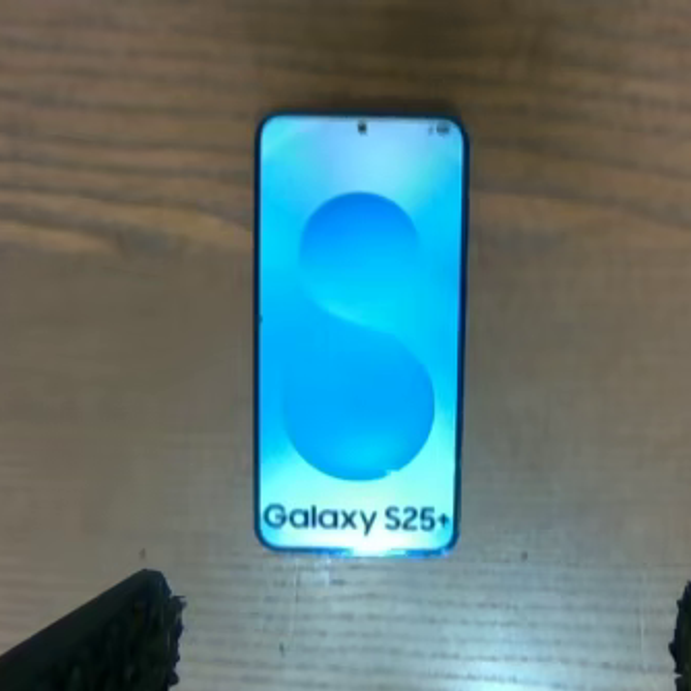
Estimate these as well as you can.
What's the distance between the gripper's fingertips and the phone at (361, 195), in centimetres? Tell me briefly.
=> 17cm away.
